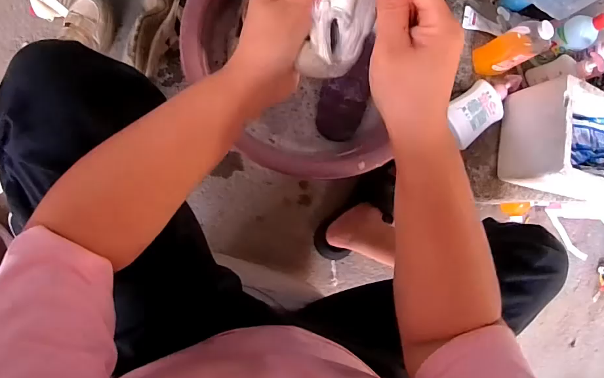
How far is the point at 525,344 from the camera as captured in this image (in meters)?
0.919

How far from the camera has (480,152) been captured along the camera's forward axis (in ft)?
2.179

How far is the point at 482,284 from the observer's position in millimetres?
286

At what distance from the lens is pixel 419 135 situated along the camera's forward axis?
0.796ft

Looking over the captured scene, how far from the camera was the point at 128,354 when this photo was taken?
338 millimetres

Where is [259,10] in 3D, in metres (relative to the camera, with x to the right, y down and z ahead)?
(-0.030, -0.123, 0.259)

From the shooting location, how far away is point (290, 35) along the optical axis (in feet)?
0.830

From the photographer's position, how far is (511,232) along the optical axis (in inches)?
19.48

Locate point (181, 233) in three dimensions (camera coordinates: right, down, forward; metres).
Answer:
(-0.125, 0.050, 0.408)

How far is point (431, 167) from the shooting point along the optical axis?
25.1 cm

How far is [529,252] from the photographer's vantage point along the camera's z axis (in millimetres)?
467

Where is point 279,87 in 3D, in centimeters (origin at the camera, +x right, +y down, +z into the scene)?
(-1.6, -6.9, 27.1)
